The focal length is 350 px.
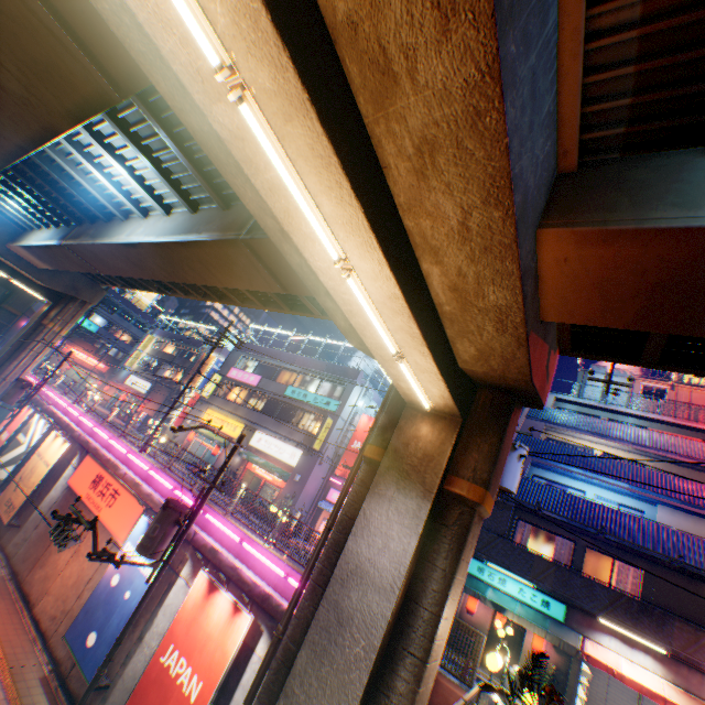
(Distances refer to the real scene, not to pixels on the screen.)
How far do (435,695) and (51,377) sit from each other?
88.7 feet

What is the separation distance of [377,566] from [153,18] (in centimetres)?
908

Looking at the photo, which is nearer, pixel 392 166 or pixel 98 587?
pixel 392 166

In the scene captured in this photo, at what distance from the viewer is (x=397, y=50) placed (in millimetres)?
3133

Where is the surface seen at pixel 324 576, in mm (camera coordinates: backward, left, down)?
(-8242, 657, 5242)

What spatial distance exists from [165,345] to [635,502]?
5375 centimetres

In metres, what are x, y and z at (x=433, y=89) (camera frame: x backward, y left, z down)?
(-3.27, -0.75, -2.44)

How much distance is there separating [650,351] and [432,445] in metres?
5.34

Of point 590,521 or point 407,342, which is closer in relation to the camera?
point 407,342

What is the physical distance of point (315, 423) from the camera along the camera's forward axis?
28.2 meters

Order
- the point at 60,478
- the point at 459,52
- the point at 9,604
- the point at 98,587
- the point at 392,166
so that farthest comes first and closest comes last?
the point at 60,478
the point at 9,604
the point at 98,587
the point at 392,166
the point at 459,52

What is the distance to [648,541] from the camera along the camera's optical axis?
1536 centimetres

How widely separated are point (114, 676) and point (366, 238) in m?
16.1

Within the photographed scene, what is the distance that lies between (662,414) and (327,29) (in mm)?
28740

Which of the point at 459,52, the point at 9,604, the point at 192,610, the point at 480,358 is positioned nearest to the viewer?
the point at 459,52

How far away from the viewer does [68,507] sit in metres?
17.3

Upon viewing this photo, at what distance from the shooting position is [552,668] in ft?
49.8

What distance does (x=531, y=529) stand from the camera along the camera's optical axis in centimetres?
1853

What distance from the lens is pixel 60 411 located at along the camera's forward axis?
76.5 feet

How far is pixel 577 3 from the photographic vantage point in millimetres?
3846

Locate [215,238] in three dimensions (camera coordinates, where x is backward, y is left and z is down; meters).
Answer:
(-9.66, 3.76, -3.12)

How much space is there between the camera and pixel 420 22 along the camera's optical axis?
2.89 meters

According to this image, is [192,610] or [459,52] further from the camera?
[192,610]
